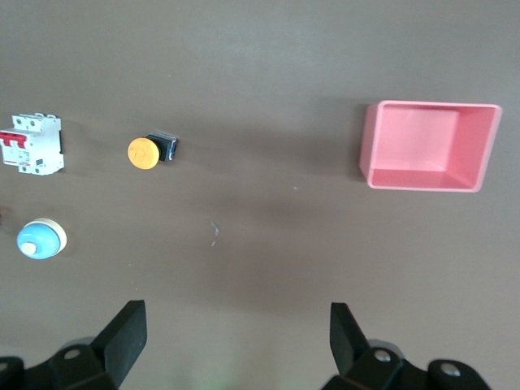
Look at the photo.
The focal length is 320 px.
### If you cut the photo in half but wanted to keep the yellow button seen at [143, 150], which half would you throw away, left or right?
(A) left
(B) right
B

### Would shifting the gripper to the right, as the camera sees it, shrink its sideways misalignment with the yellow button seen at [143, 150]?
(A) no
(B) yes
A

